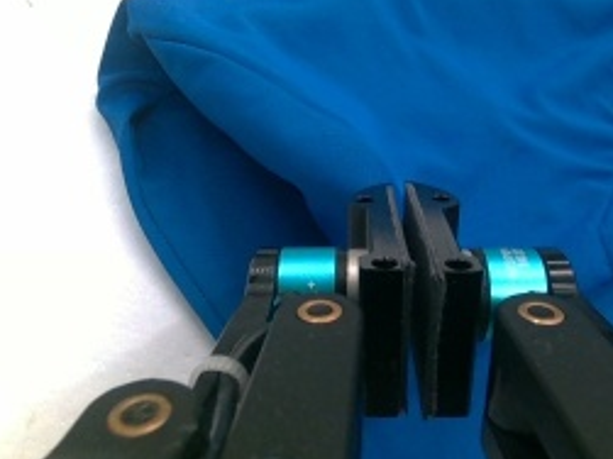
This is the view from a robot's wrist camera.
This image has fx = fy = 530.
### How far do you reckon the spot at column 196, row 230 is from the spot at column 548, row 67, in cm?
14.7 centimetres

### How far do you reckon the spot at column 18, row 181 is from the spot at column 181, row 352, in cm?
7.1 centimetres

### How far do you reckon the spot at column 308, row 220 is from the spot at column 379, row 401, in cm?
8.0 centimetres

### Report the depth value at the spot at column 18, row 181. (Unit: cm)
15.9 centimetres

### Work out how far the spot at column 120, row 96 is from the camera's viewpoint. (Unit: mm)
168 millimetres

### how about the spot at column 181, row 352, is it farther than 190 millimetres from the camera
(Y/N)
N

